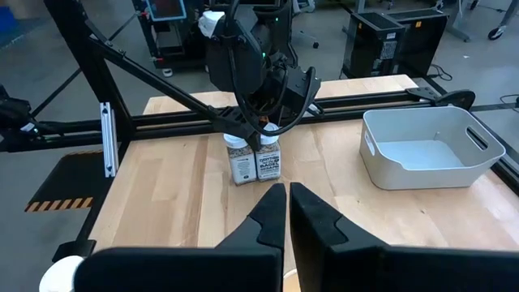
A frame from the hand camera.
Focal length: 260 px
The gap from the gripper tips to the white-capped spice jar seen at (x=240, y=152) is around 33.2 centimeters.
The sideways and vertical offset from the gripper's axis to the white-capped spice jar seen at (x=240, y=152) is 4.5 centimeters left and 10.6 centimeters down.
